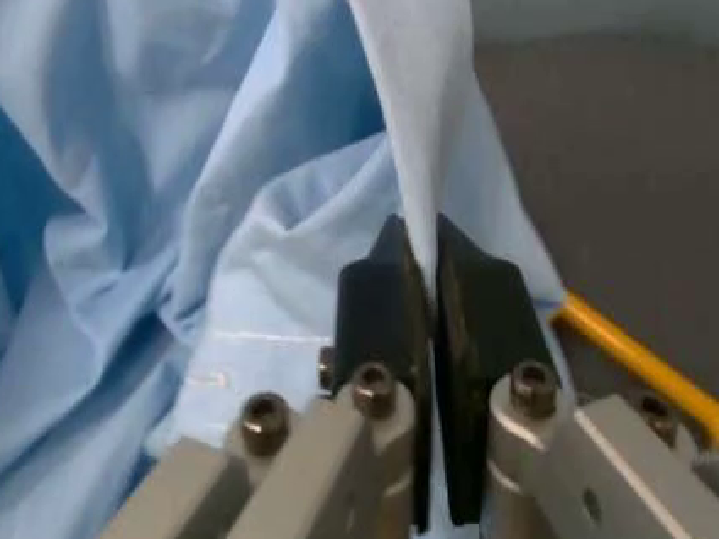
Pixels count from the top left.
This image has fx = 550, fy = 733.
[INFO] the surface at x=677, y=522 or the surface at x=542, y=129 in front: the surface at x=677, y=522
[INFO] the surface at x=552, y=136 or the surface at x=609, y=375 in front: the surface at x=609, y=375
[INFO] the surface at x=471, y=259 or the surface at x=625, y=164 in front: the surface at x=471, y=259
